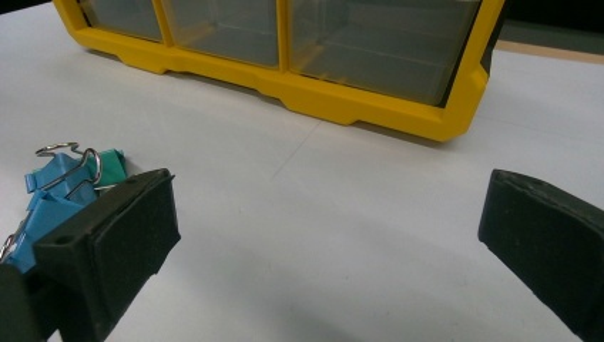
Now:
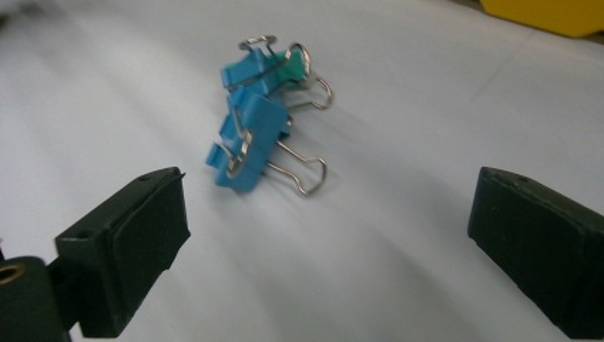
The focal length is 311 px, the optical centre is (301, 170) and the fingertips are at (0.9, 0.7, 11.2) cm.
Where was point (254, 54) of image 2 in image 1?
[57, 159]
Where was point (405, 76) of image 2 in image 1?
[220, 163]
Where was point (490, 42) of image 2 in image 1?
[290, 131]
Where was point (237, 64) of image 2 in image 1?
[42, 169]
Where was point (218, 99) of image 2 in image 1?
[26, 202]
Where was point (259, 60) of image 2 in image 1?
[63, 164]
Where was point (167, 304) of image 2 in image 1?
out of view
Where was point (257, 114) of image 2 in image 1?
[41, 216]
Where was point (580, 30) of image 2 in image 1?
[347, 120]
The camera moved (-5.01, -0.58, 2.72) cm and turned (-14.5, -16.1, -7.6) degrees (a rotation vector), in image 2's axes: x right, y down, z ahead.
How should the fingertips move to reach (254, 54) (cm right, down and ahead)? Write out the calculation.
Same point in image 1: (57, 159)
Lens distortion: small
With the camera's turn undone = (57, 159) rotated by (14.5, 16.1, 7.6) degrees = (175, 62)
Disparity in x = 175 − 254 = -79 px
Pixels from centre = 175 − 301 = -126 px
Depth = (focal length × move right − pixels from centre × move ahead) / disparity = (311 × (-5.01) − (-126) × 2.72) / (-79) = (-1558.11 − (-342.72)) / (-79) = -1215.39 / (-79) = 15.4 cm
Right of the camera = (x − centre x) × depth / focal length = (254 − 301) × 15.4 / 311 = -2.3 cm
Down from the camera = (y − centre y) × depth / focal length = (54 − 170) × 15.4 / 311 = -5.7 cm
Offset = (right, down, depth) − fingertips = (-2.3, -5.7, 15.4) − (0.9, 0.7, 11.2) = (-3.2, -6.4, 4.2) cm
Between the fingers? no
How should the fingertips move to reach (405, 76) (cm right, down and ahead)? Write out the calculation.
Same point in image 1: (220, 163)
Lens distortion: small
With the camera's turn undone = (220, 163) rotated by (14.5, 16.1, 7.6) degrees = (315, 78)
Disparity in x = 315 − 405 = -90 px
Pixels from centre = 315 − 301 = 14 px
Depth = (focal length × move right − pixels from centre × move ahead) / disparity = (311 × (-5.01) − 14 × 2.72) / (-90) = (-1558.11 − 38.08) / (-90) = -1596.19 / (-90) = 17.7 cm
Right of the camera = (x − centre x) × depth / focal length = (405 − 301) × 17.7 / 311 = 5.9 cm
Down from the camera = (y − centre y) × depth / focal length = (76 − 170) × 17.7 / 311 = -5.3 cm
Offset = (right, down, depth) − fingertips = (5.9, -5.3, 17.7) − (0.9, 0.7, 11.2) = (5.0, -6.0, 6.5) cm
Between the fingers? no
